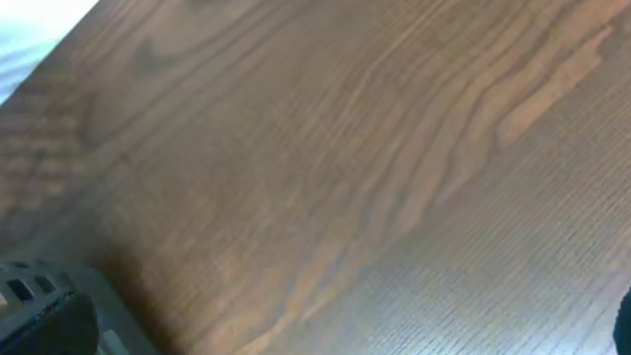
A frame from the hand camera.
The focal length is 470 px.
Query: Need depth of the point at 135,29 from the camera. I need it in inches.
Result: 17.6
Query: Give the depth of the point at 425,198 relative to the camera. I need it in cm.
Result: 37.2
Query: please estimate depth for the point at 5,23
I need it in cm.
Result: 41.4
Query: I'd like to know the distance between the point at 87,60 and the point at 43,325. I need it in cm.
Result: 43.7
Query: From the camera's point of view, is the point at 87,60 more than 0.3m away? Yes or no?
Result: Yes.
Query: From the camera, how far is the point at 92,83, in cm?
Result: 46.2
